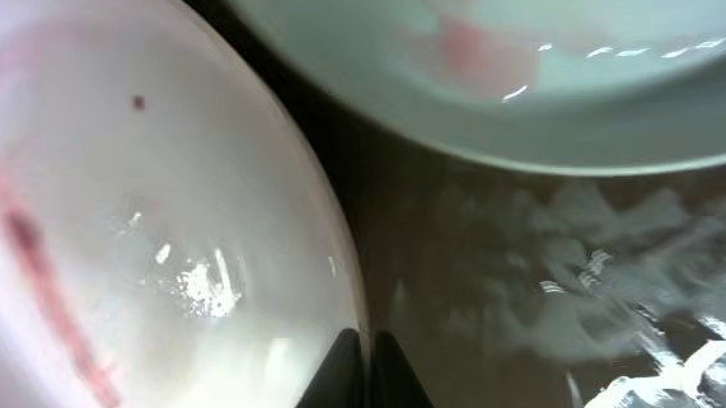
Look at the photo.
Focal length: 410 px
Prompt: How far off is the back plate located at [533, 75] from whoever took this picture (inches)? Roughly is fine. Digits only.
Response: 4

